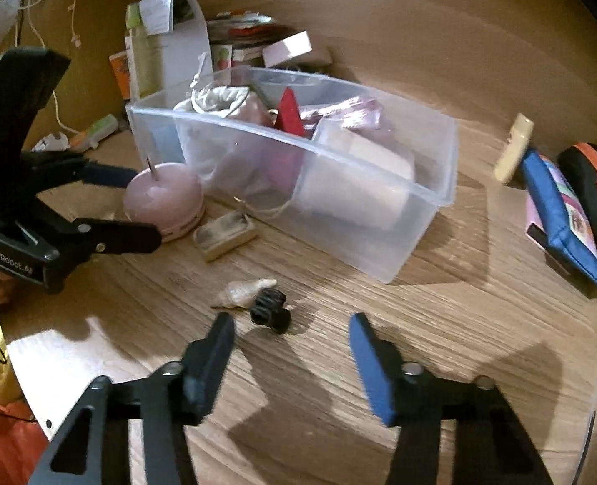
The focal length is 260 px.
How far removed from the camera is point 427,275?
0.159m

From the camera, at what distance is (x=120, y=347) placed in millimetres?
113

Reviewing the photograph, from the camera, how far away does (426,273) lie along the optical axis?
0.160 metres

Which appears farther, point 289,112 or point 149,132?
point 149,132

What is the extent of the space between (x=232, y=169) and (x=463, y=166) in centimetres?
28.5

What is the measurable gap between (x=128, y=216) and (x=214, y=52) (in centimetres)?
27.1

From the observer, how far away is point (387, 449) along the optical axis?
3.44 inches

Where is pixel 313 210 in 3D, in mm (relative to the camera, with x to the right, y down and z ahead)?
(9, -18, 147)

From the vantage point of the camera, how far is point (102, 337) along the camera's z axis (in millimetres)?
115

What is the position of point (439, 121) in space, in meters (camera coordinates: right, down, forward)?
(0.130, -0.113, 0.195)

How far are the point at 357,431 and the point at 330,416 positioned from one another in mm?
16

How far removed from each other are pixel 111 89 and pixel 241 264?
0.450m

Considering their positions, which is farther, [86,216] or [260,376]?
[86,216]

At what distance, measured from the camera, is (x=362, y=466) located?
8.2cm

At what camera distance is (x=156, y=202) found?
146 millimetres

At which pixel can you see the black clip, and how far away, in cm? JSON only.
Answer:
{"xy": [270, 306], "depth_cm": 12.2}

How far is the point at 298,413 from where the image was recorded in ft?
0.331

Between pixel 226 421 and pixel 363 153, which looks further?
pixel 363 153
